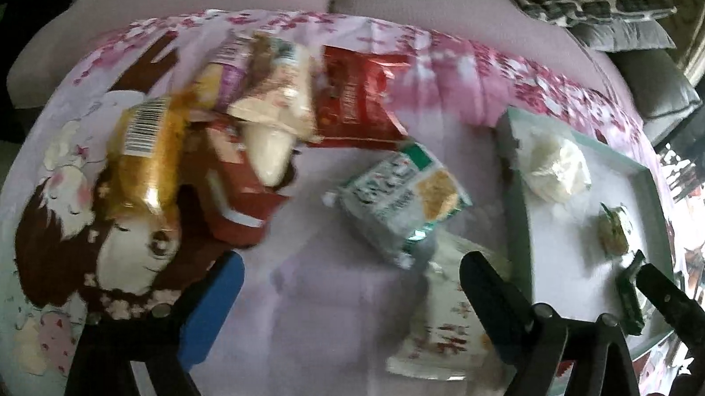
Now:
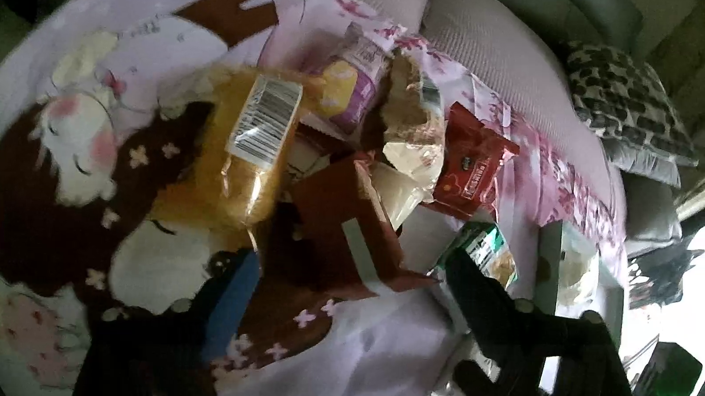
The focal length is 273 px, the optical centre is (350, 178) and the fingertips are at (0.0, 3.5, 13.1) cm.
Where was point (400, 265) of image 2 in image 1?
[245, 191]
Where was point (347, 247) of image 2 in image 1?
[211, 193]
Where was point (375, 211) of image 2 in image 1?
[219, 156]
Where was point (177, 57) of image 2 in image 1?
[115, 116]
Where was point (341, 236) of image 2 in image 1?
[207, 187]
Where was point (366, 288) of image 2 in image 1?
[229, 220]
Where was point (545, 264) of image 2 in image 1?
[507, 164]
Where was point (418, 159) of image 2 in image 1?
[272, 106]
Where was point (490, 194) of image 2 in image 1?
[379, 111]
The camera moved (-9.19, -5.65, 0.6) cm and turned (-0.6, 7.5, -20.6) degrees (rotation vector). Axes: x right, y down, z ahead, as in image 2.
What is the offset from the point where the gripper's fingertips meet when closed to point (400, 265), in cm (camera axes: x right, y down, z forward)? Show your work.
In image 1: (245, 191)
Lens distortion: small
Corrected for the turn = (245, 191) rotated by (0.6, -7.5, 20.6) degrees = (205, 142)
Shift in x = 205 - 400 = -195 px
Pixels from centre = 205 - 350 = -145 px
Depth = (focal length * move right - pixels from centre * move ahead) / shift = (273 * (-9.19) - (-145) * 0.6) / (-195) = (-2508.87 - (-87)) / (-195) = -2421.87 / (-195) = 12.4 cm
Right of the camera: about 2.4 cm
Down from the camera: about 4.2 cm
From the fingertips = (right, down, depth) - fingertips = (2.4, 4.2, 12.4) - (0.0, 3.5, 13.1) = (2.4, 0.7, -0.7) cm
Between the fingers? maybe
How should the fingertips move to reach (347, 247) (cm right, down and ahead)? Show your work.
In image 1: (211, 193)
Lens distortion: too large to triangulate
Depth by eye: about 12.3 cm
Right of the camera = (x - centre x) * depth / focal length = (347 - 350) * 12.3 / 273 = -0.1 cm
Down from the camera = (y - centre y) * depth / focal length = (247 - 178) * 12.3 / 273 = 3.1 cm
From the fingertips = (right, down, depth) - fingertips = (-0.1, 3.1, 12.3) - (0.0, 3.5, 13.1) = (-0.1, -0.4, -0.8) cm
Between the fingers? yes
